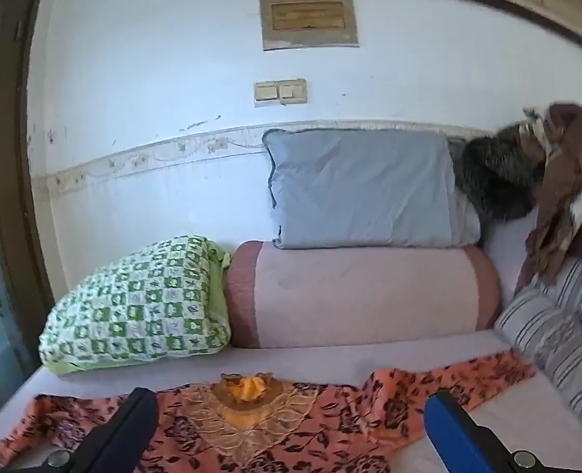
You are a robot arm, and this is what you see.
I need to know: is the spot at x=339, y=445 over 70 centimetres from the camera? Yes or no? no
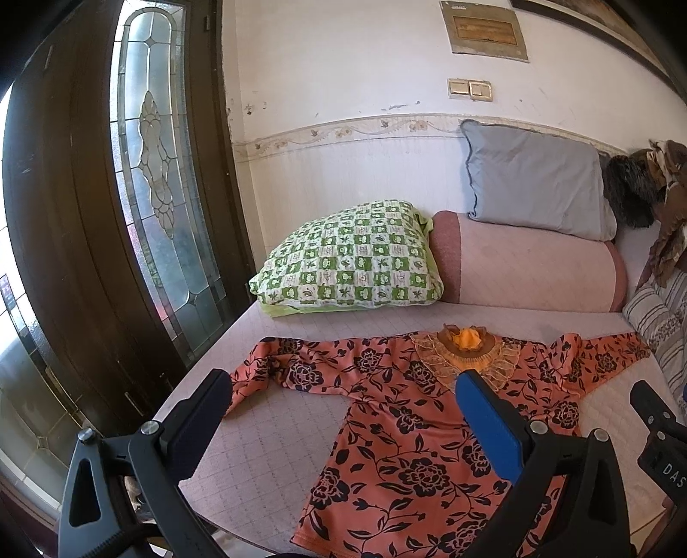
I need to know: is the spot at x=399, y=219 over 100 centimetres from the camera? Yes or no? no
